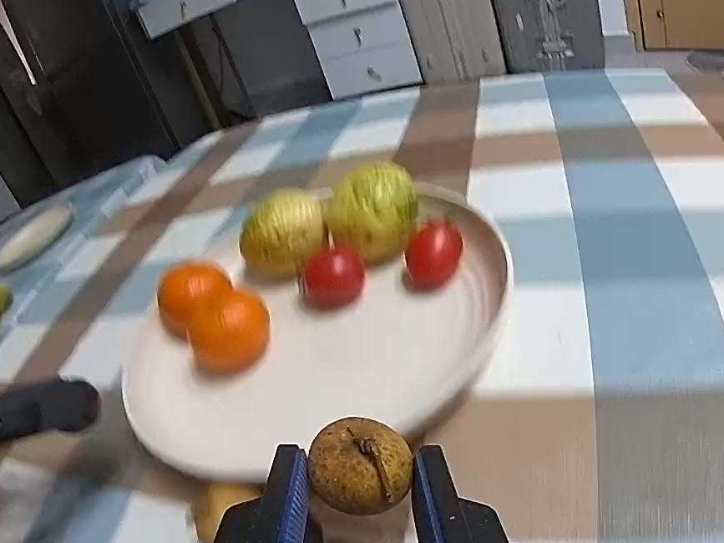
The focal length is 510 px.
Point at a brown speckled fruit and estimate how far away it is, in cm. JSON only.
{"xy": [360, 467], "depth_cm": 12.0}
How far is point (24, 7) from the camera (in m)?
1.625
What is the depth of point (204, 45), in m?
2.029
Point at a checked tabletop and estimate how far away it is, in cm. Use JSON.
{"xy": [708, 345], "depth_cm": 18.5}
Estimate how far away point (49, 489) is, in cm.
24.1
